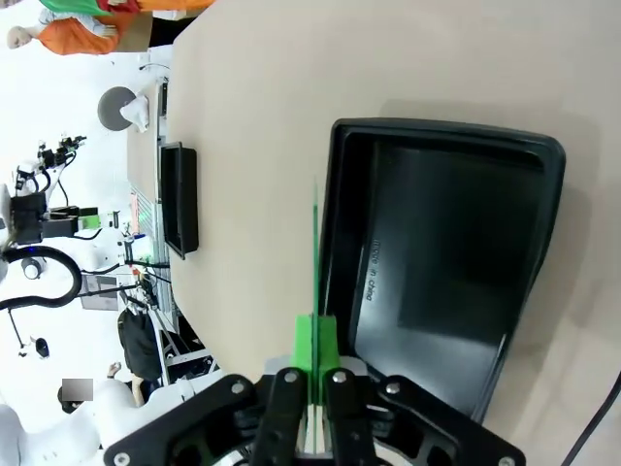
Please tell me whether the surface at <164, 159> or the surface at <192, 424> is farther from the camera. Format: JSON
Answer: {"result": "surface at <164, 159>"}
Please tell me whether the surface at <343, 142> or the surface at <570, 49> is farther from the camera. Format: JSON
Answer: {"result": "surface at <343, 142>"}
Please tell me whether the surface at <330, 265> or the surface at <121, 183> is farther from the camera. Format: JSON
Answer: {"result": "surface at <121, 183>"}
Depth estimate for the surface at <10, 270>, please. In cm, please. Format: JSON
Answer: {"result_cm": 201.2}
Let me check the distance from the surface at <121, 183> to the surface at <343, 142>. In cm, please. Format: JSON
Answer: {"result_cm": 318.1}
